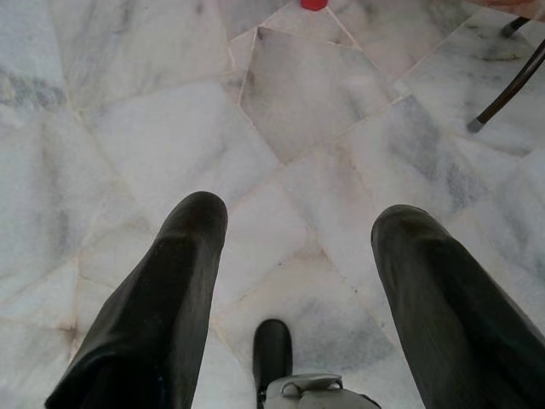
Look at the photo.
nearest pick (the point at (x=82, y=303), the point at (x=467, y=135))	The point at (x=82, y=303)
depth to the point at (x=521, y=84)	67.4 cm
lens-to-point at (x=107, y=235) distance	69.3 cm
